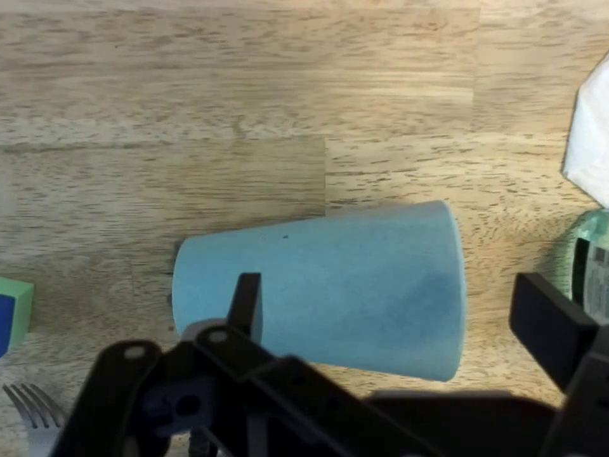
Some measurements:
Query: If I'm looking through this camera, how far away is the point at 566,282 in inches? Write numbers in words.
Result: Eleven inches.
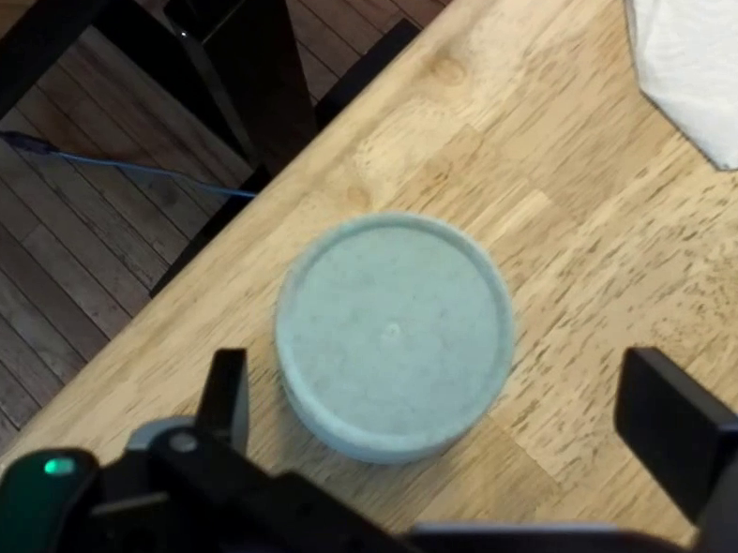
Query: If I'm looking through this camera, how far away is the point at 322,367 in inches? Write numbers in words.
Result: Six inches.
